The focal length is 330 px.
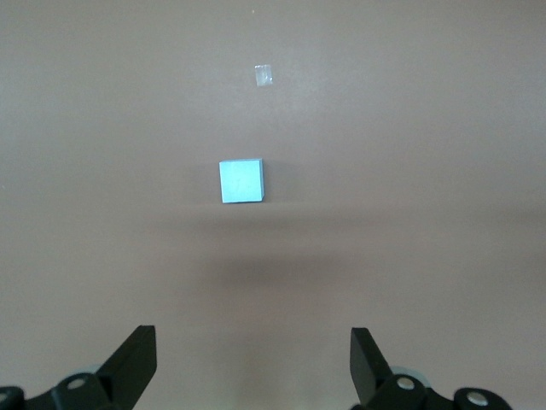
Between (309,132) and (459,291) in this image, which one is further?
(459,291)

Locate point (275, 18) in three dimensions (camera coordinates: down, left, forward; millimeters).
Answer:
(-285, 1, 492)

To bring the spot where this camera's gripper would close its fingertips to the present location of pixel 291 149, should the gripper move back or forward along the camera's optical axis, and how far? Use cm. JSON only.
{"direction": "forward", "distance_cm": 37.1}

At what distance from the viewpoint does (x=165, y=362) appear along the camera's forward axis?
625 millimetres

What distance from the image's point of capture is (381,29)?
1.618ft

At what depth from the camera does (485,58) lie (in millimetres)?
500

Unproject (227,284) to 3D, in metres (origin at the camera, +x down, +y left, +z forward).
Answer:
(0.135, 0.086, 0.588)

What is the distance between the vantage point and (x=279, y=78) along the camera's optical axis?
0.51m

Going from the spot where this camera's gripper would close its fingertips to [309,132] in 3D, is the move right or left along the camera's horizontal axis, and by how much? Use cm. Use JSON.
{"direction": "right", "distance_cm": 6.4}

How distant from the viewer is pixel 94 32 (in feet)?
1.64

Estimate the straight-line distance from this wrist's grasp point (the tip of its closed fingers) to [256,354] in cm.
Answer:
50.0

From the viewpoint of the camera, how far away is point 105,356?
624mm

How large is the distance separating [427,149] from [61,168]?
60.3 cm

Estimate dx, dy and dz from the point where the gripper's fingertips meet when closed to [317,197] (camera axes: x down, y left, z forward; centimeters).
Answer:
(-8.0, -8.0, 38.8)

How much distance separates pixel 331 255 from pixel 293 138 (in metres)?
0.21

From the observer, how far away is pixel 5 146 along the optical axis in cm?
54.0

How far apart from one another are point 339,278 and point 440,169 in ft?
0.81

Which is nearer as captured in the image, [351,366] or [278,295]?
[351,366]

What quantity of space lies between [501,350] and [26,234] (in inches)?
34.82

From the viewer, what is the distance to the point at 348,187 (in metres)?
0.55

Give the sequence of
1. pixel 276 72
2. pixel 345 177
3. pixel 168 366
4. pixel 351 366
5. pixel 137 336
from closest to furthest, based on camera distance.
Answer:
pixel 137 336 → pixel 351 366 → pixel 276 72 → pixel 345 177 → pixel 168 366

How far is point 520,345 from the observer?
606 mm

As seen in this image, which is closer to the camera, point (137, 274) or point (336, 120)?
point (336, 120)

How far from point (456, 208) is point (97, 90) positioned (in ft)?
2.02

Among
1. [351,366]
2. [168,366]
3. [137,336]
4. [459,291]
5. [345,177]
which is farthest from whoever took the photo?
[168,366]

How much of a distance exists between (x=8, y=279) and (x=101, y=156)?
0.967ft

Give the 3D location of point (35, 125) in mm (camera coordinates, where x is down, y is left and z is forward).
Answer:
(-136, 390, 532)
